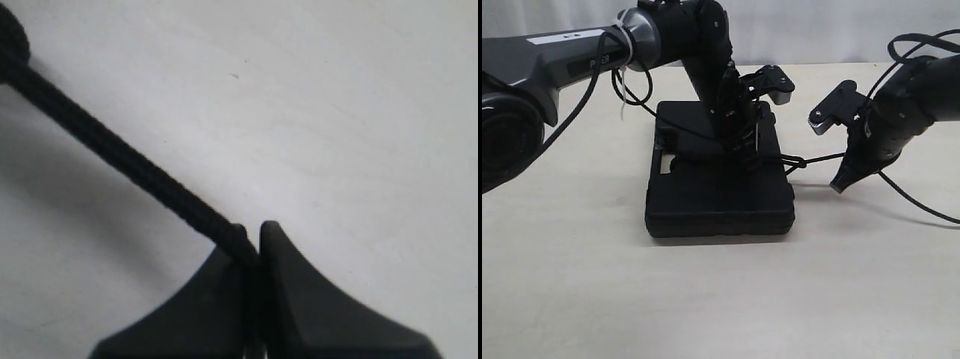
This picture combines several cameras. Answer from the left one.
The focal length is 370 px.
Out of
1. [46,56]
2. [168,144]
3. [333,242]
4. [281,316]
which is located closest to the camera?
[281,316]

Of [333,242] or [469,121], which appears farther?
[469,121]

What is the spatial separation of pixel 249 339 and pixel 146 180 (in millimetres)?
53

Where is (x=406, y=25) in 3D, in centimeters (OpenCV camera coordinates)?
(9.5, -7.8, 20.9)

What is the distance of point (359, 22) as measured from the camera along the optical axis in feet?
0.64

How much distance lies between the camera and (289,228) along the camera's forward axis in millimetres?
191

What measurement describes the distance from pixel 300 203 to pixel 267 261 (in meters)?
0.10

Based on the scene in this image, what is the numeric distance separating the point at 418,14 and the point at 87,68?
180 millimetres

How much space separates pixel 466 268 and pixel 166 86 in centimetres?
23.0

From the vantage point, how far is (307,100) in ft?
0.62

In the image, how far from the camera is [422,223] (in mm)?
229

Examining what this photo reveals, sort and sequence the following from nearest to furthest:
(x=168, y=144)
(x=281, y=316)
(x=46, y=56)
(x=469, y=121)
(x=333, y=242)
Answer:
(x=281, y=316), (x=46, y=56), (x=168, y=144), (x=333, y=242), (x=469, y=121)

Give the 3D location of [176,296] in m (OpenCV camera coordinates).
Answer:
(-0.013, 0.027, 0.075)

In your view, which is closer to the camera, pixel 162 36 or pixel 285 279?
pixel 285 279

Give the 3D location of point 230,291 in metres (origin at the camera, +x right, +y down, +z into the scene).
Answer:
(-0.002, 0.026, 0.076)

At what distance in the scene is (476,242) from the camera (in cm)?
25.2

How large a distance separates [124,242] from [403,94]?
171mm

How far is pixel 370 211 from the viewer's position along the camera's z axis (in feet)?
0.69

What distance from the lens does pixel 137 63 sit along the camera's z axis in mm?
153

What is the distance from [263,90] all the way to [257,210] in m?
0.06

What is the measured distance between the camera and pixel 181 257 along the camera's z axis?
0.555 feet

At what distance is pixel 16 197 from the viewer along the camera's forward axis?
14.1 centimetres

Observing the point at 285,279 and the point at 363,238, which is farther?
the point at 363,238
